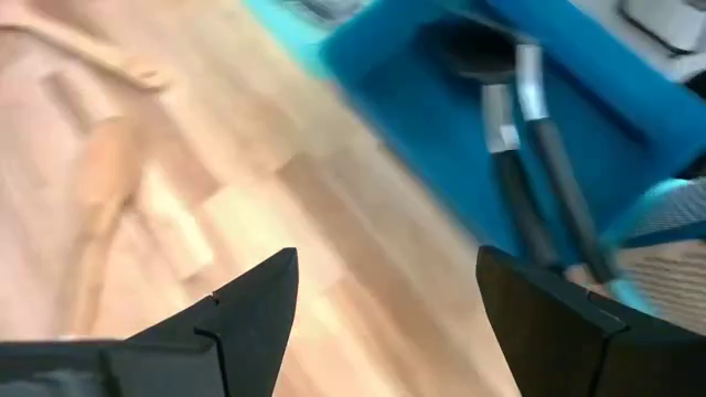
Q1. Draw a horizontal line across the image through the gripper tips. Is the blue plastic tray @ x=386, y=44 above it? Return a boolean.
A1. True

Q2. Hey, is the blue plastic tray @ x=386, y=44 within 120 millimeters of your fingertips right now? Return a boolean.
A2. False

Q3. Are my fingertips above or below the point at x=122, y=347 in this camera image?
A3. Above

